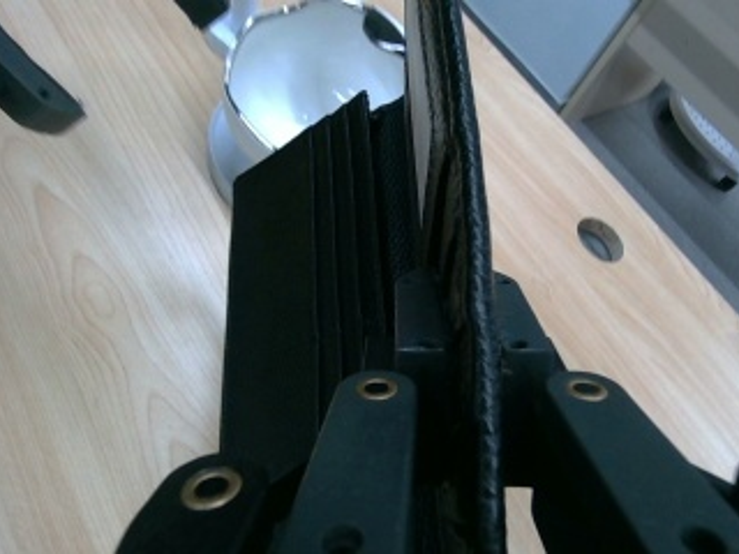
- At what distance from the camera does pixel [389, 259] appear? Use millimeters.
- 149 mm.
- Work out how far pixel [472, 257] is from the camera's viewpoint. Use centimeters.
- 7.3 cm.
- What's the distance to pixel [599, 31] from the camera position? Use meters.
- 1.291 m.
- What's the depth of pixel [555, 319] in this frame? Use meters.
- 0.379 m.
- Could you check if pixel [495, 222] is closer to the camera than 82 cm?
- Yep.
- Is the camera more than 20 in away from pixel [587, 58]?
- Yep.
